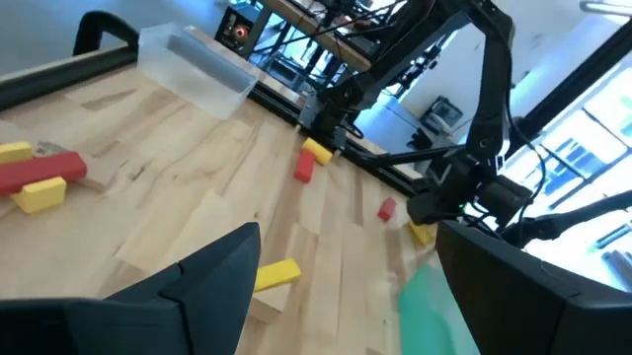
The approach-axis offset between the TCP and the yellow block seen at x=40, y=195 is 166 millimeters.
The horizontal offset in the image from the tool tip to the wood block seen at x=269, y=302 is 63 millimeters to the left.
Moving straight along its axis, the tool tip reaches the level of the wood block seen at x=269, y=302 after 170 millimeters.
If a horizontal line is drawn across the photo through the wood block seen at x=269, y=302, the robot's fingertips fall above it.
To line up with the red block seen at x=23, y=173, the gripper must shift left.
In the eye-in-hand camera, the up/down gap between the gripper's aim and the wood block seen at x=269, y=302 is 175 millimeters down.
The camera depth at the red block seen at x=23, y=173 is 284 millimeters.
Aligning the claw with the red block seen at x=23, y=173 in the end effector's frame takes 276 millimeters to the left and 35 millimeters down.
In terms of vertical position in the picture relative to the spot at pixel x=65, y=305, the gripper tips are further up.
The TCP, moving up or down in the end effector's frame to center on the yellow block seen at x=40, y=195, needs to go 55 millimeters down.
